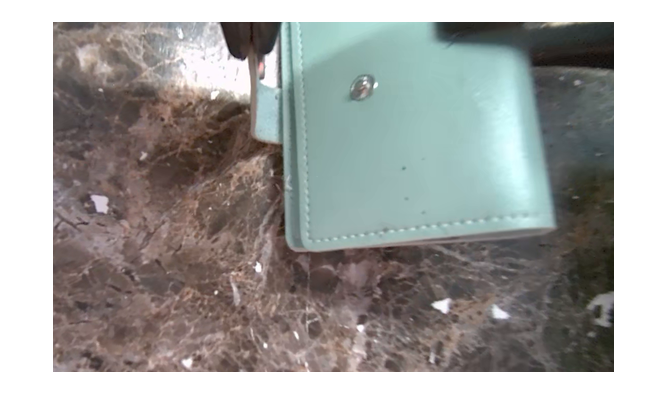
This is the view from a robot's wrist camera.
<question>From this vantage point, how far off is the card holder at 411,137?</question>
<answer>12.1 cm</answer>
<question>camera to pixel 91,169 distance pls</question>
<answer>11.8 cm</answer>
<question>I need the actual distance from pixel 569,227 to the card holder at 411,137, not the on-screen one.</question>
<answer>11.4 cm</answer>
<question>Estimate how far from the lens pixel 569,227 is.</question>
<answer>19.1 cm</answer>
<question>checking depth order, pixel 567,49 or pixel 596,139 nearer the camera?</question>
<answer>pixel 567,49</answer>
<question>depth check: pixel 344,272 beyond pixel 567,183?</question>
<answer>nope</answer>
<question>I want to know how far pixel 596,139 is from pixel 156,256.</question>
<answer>21.3 cm</answer>
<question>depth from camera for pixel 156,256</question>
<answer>12.3 cm</answer>
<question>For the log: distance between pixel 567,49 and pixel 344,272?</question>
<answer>9.8 cm</answer>
